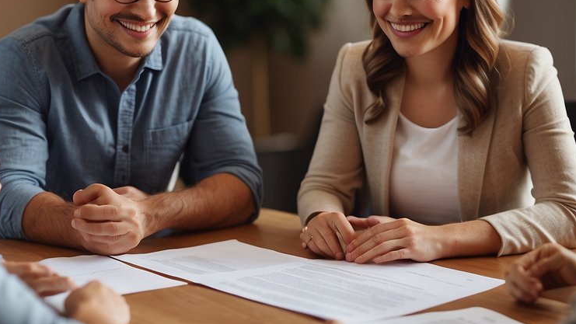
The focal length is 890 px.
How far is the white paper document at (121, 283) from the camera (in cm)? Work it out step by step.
Opposite edges: (45, 301), (180, 280)
True span ≈ 25.6 cm
Apparent span = √((180 - 45)² + (301 - 280)²) = 137 px
Depth = focal length · true span / apparent span = 890 · 25.6 / 137 = 166.3 cm
